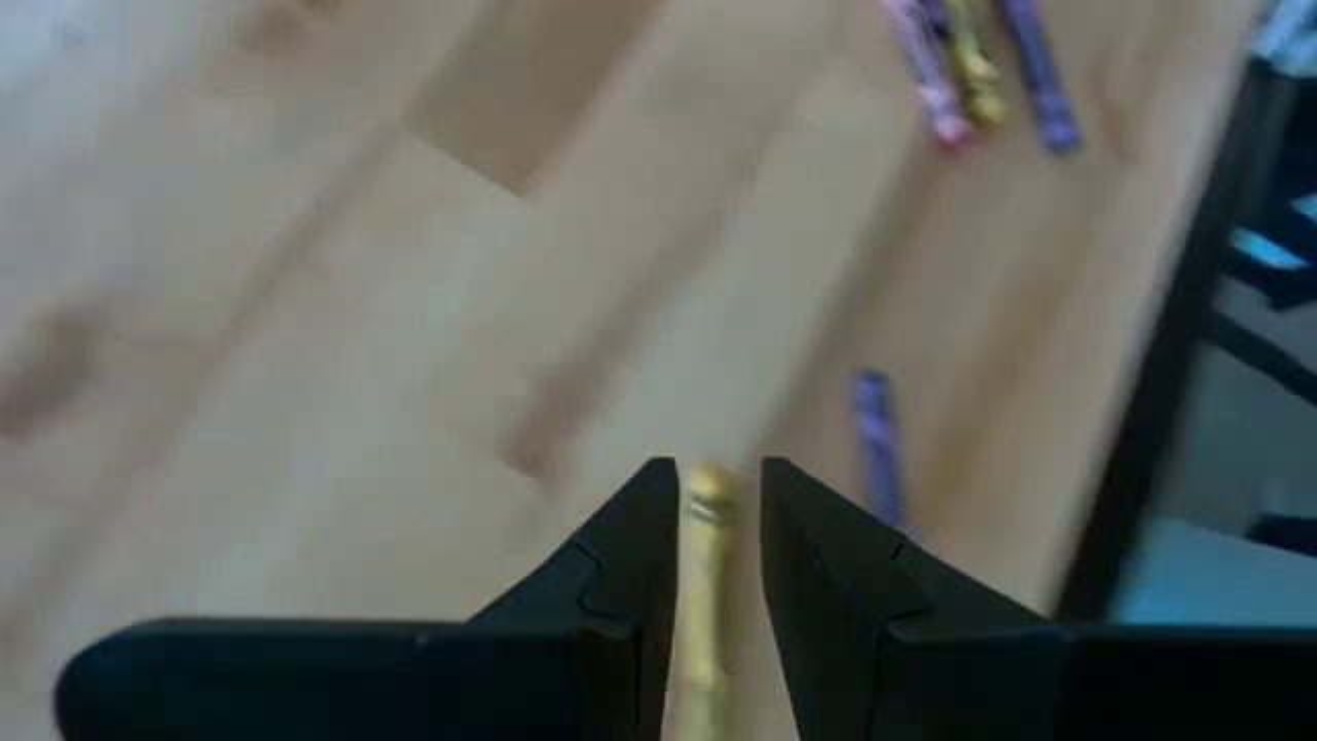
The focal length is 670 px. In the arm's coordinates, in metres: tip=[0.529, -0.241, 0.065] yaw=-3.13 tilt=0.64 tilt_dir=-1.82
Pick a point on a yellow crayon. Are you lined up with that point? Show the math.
Yellow crayon: pixel (708, 587)
Where the gripper would land, going straight down: (655, 515)
Offset right in the image ≈ 0.015 m
Offset up in the image ≈ -0.018 m
Image right, in the arm's axes = (cos(yaw), sin(yaw)) = (cos(-3.13), sin(-3.13)) = (-1.000, -0.012)
Image up, in the arm's axes = (-sin(yaw), cos(yaw)) = (0.012, -1.000)
Move = offset right * image right + offset up * image up = 0.015 * (-1.000, -0.012) + (-0.018) * (0.012, -1.000) = (-0.015, 0.018) m
New position = tip + move = (0.529, -0.241) + (-0.015, 0.018) = (0.514, -0.223) m
Length of the move = sqrt((-0.015)^2 + 0.018^2) = 0.023 m
Lined up (within 0.02 m)? 0.023 >= 0.02, so no
